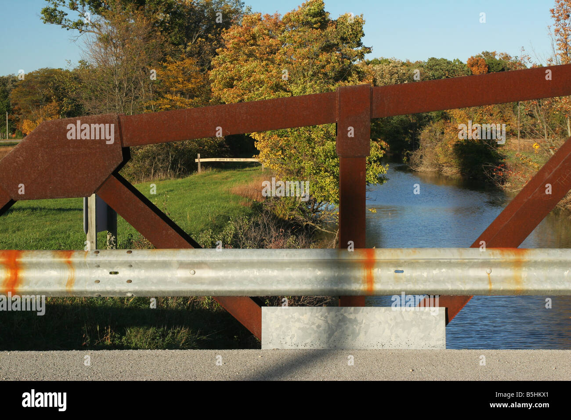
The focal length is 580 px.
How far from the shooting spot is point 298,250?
344cm

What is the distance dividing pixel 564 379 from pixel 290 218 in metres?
18.0

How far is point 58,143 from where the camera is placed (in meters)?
3.72

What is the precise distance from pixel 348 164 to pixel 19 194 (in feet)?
6.91

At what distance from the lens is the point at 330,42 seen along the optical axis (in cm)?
3002

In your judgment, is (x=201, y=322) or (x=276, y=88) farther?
(x=276, y=88)

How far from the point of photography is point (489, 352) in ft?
11.9

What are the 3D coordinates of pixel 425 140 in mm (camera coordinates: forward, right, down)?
(46438, 11204, -5540)

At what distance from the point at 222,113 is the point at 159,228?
33.3 inches

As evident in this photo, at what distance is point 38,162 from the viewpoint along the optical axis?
3719 mm

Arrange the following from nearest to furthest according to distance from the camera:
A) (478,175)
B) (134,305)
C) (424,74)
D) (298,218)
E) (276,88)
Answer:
1. (134,305)
2. (298,218)
3. (276,88)
4. (478,175)
5. (424,74)

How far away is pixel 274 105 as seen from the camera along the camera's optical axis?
12.2ft

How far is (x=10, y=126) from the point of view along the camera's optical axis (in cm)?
7075

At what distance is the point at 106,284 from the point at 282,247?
34.6 feet

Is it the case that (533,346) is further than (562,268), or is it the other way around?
(533,346)

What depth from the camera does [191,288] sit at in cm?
348

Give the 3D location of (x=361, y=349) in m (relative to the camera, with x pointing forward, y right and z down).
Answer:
(3.67, 0.48, 0.88)

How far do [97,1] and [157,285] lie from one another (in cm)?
5209

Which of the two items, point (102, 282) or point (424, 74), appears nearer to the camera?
point (102, 282)

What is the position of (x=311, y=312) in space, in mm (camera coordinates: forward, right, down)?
(3705, 164, 653)

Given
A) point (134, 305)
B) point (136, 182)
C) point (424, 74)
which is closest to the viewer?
point (134, 305)

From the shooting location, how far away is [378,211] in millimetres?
25688
